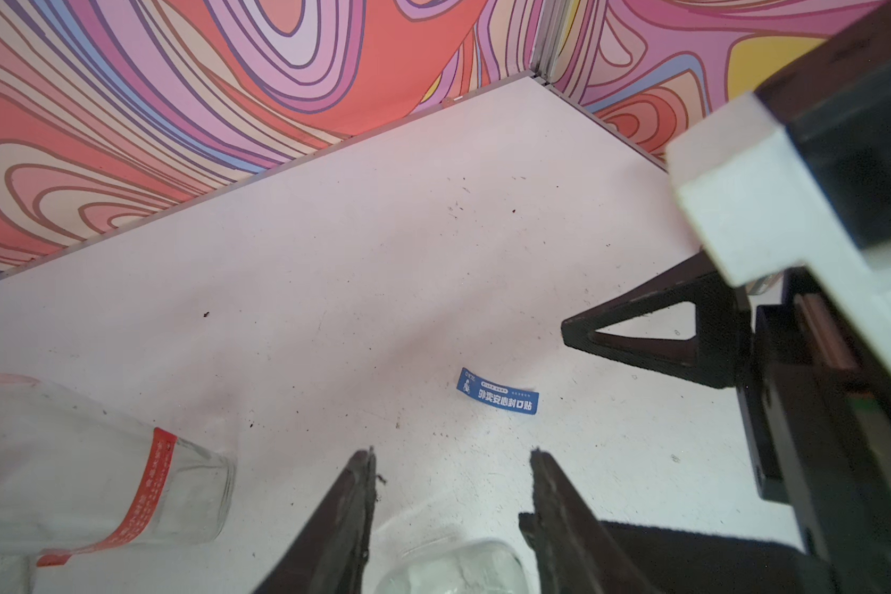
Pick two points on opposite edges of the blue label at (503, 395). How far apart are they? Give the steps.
Actual size: about 7.5 cm
Opposite edges: (458, 380), (537, 407)
Size in the image = sqrt((537 - 458)^2 + (407 - 380)^2) = 83 px
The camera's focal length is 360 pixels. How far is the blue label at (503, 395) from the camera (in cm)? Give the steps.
Distance from the camera = focal length * actual size / size in the image = 360 * 7.5 / 83 = 32.5 cm
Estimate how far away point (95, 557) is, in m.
0.260
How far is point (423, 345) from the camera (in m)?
0.362
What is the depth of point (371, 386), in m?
0.337
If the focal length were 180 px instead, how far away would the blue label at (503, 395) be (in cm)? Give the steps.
Distance from the camera = focal length * actual size / size in the image = 180 * 7.5 / 83 = 16.3 cm
